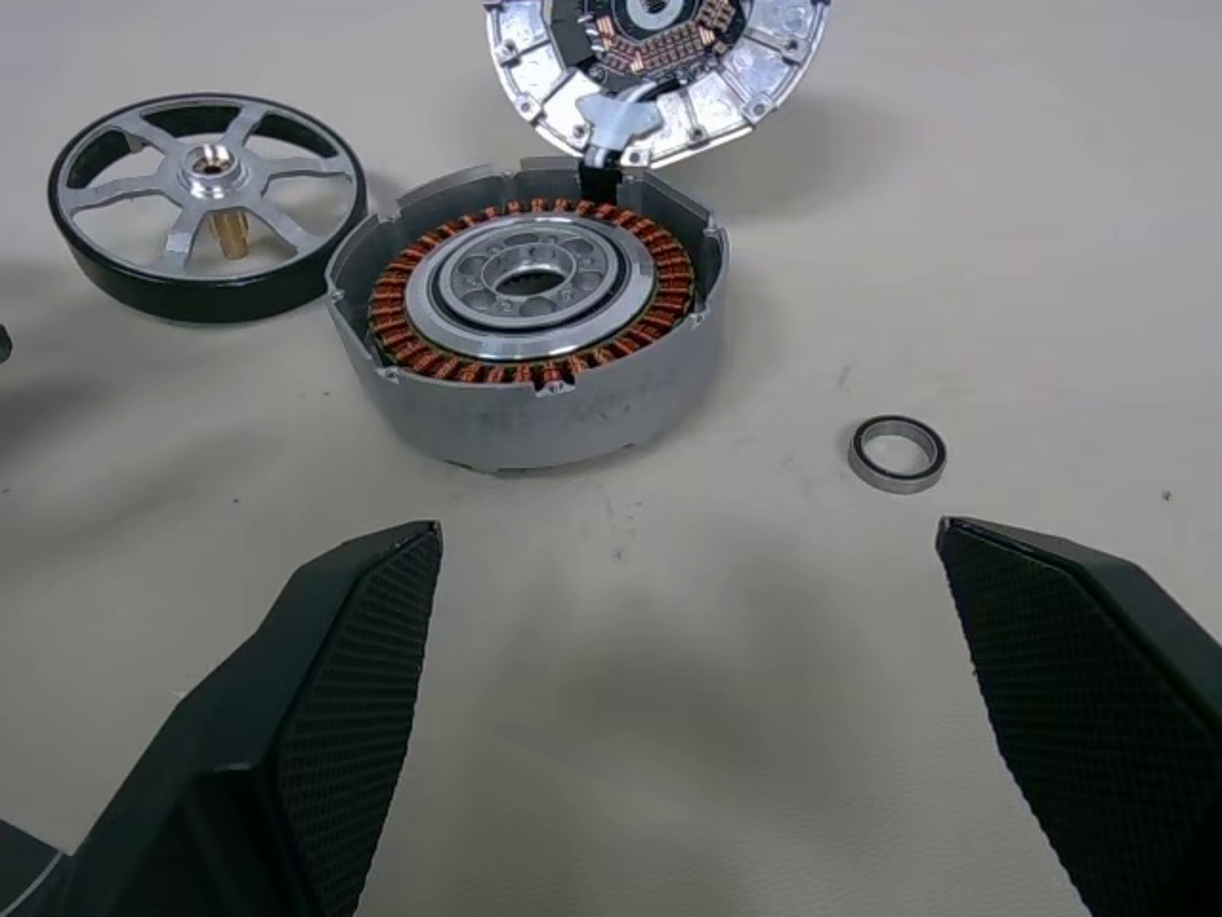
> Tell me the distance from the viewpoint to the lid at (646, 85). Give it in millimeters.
203 mm
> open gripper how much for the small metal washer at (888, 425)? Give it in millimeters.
19 mm
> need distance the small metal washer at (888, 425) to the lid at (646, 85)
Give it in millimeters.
113 mm
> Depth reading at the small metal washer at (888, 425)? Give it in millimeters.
168 mm
